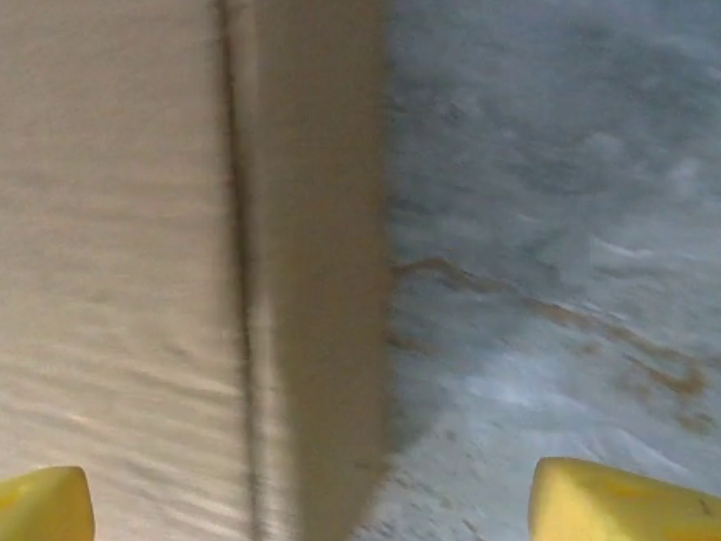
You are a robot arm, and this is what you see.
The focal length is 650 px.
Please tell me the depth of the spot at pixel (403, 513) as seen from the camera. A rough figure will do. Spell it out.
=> one hundred thirty-four millimetres
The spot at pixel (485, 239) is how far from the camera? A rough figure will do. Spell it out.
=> one hundred ten millimetres
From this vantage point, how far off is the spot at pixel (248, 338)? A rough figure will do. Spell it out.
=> one hundred nine millimetres
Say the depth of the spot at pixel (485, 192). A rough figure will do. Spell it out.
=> one hundred eight millimetres
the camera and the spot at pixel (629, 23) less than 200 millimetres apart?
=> yes
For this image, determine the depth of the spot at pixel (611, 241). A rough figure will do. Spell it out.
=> one hundred three millimetres
